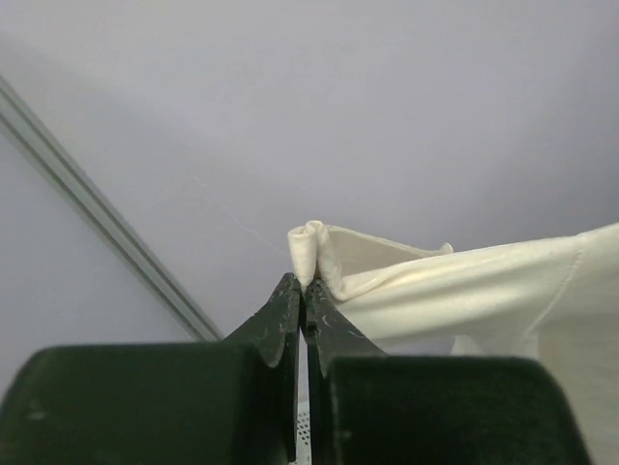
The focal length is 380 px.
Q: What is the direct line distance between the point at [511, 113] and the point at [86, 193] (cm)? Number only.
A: 56.7
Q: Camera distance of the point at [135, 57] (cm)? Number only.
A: 44.4
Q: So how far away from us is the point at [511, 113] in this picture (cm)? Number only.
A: 46.3
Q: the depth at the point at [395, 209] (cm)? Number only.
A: 53.5
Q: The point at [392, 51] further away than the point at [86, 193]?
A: no
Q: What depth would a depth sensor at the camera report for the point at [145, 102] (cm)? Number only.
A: 46.8
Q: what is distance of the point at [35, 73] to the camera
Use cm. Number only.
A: 45.3
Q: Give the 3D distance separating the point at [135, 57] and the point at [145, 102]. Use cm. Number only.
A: 5.1
